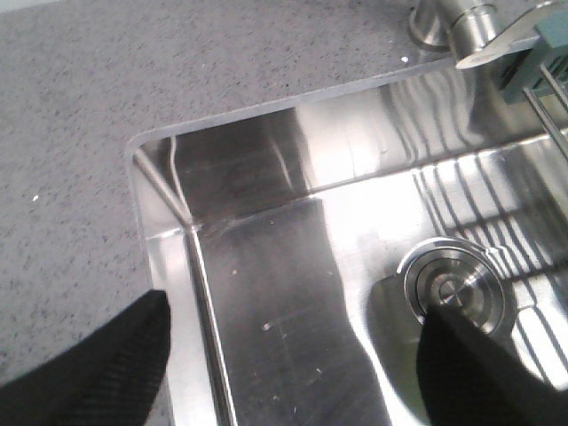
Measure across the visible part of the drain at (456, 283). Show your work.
Real span ≈ 11.4 cm
Edges: (402, 274), (503, 291)
Apparent span = sqrt((503 - 402)^2 + (291 - 274)^2) = 102 px
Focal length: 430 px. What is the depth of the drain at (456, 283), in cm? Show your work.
Depth = focal length * real span / apparent span = 430 * 11.4 / 102 = 48.1 cm
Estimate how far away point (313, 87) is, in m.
0.361
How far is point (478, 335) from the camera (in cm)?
9.4
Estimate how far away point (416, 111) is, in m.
0.434
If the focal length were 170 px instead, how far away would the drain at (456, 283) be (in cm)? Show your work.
Depth = focal length * real span / apparent span = 170 * 11.4 / 102 = 19.0 cm
